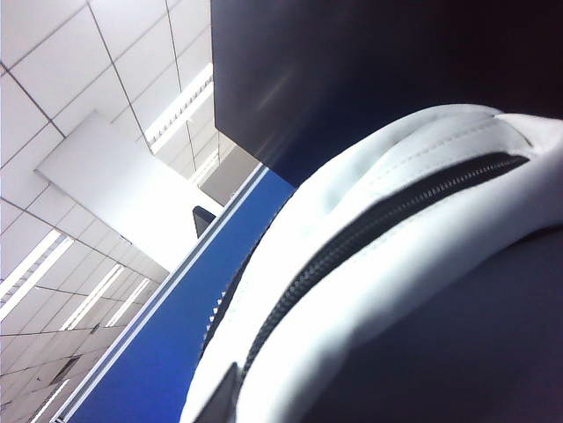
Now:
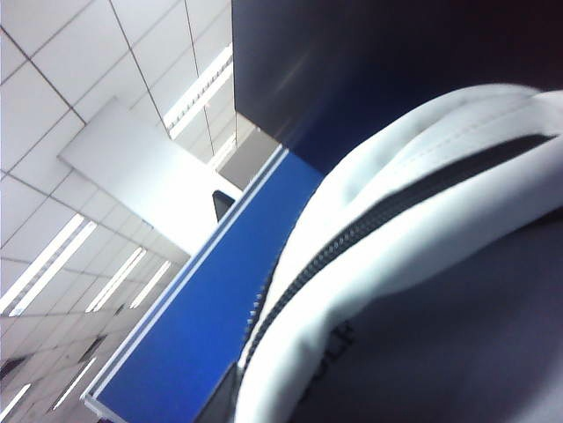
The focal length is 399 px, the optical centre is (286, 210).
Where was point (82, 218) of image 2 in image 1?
[58, 234]
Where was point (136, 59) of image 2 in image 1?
[118, 73]
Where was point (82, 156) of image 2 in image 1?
[59, 170]
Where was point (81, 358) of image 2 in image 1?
[53, 379]
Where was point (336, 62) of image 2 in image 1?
[316, 81]
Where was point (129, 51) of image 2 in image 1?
[111, 65]
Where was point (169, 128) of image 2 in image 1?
[150, 142]
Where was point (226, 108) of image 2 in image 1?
[209, 124]
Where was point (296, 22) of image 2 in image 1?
[276, 41]
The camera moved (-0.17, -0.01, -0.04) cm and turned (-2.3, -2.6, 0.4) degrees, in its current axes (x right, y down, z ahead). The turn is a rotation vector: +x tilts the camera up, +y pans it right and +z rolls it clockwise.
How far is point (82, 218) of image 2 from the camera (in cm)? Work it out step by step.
Match in image 1: (58, 234)
Lens distortion: small
Without the rotation = (58, 234) rotated by (2.3, 2.6, -0.4) degrees = (82, 219)
Disparity in y = 219 - 218 = 1 px, too small to triangulate
Depth by eye ~ 302.3 cm
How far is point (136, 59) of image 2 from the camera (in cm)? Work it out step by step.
Match in image 1: (118, 73)
Lens distortion: small
Without the rotation = (118, 73) rotated by (2.3, 2.6, -0.4) degrees = (136, 59)
Disparity in x = 136 - 136 = 0 px, too small to triangulate
Depth by eye ~ 246.3 cm
